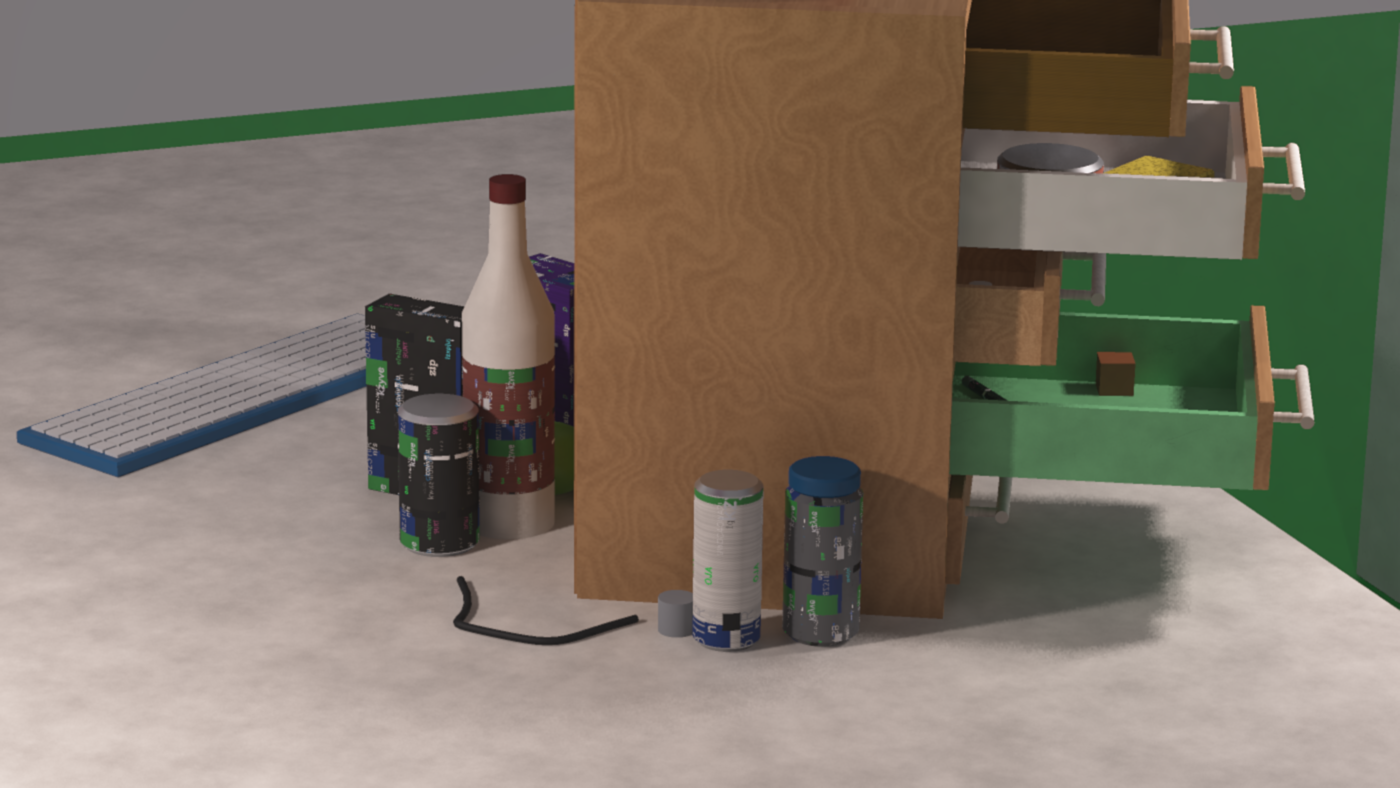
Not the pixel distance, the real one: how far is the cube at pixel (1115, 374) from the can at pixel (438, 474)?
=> My estimate is 0.57 meters.
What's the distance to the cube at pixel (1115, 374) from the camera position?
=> Looks like 3.06 meters.
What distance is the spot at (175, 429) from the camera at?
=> Depth: 3.24 meters.
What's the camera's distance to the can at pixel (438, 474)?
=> 2.99 meters from the camera.
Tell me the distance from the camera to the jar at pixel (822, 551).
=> Approximately 2.82 meters.
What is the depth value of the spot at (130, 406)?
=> Around 3.30 meters.
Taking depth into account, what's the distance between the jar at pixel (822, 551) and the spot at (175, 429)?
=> The distance is about 0.71 meters.
